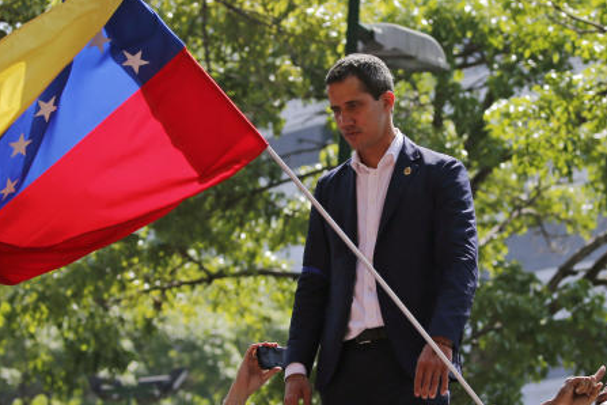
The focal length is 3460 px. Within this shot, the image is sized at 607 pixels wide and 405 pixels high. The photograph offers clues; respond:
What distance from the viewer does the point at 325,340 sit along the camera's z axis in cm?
1377

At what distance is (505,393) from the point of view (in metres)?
41.8

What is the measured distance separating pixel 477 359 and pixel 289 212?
2994 mm

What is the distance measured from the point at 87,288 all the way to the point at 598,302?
21.1 ft

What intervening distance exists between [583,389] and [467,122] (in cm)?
3237

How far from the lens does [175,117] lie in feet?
48.8

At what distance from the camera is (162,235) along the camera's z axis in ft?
139

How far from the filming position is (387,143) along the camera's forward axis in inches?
549

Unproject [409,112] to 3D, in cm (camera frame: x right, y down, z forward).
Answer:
(136, -116, 4438)

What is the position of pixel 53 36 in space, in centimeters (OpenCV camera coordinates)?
(-107, -71, 1482)

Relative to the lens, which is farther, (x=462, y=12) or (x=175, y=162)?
(x=462, y=12)

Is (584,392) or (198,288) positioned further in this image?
(198,288)

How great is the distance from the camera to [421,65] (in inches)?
1226

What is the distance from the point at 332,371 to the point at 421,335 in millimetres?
921

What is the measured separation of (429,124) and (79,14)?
98.5 feet

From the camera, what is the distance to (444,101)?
154 feet

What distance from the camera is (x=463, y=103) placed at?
46.0 m

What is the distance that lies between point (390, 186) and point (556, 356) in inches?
1140

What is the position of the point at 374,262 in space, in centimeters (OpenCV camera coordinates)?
(28, 24, 1372)

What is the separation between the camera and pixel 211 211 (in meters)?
42.7
